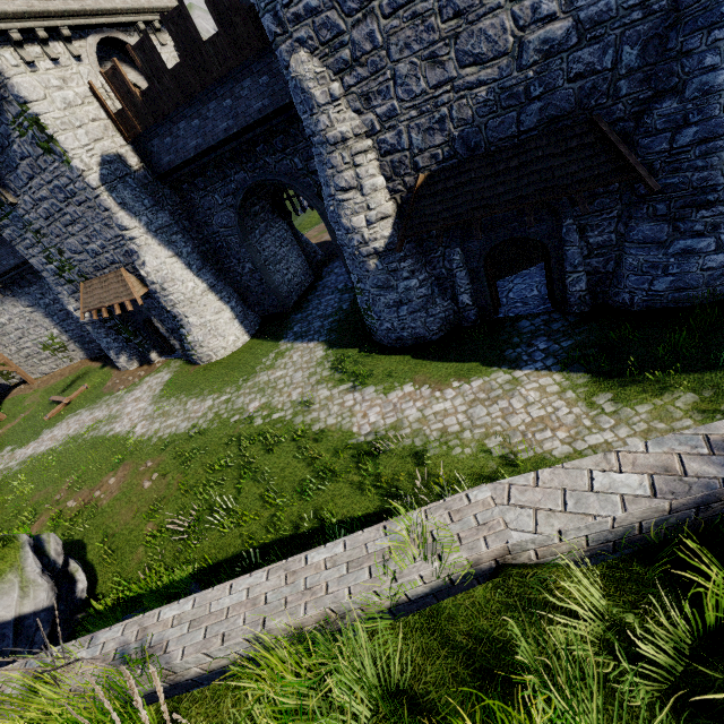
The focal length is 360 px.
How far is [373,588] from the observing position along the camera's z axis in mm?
2758

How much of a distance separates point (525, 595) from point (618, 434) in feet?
23.4

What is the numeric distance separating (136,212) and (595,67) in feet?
56.1

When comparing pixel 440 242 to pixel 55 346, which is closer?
pixel 440 242

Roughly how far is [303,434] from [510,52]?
11441mm

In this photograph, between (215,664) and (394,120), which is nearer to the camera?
(215,664)

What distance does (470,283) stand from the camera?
480 inches

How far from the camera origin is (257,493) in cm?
1087

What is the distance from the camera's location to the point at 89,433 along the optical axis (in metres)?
18.7

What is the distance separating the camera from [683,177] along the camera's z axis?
8070 millimetres

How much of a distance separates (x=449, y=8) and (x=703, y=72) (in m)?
5.25

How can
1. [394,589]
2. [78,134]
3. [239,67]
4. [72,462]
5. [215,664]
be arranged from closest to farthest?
[394,589] → [215,664] → [239,67] → [78,134] → [72,462]

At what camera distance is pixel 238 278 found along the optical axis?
66.9ft

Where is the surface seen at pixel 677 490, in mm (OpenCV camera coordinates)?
(2150, 876, 2471)

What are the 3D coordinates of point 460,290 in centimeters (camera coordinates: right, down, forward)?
(336, -244, 1228)

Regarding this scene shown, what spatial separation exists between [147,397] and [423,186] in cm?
1741

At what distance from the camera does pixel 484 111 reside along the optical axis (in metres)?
8.95

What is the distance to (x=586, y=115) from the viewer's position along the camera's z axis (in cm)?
838

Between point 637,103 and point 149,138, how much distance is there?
57.7 feet

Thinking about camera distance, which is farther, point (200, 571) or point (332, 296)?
point (332, 296)

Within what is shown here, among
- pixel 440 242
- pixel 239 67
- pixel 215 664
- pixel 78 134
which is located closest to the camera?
pixel 215 664

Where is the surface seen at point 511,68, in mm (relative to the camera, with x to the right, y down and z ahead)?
(3419, -6697, 8258)

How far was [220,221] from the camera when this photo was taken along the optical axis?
18094 millimetres
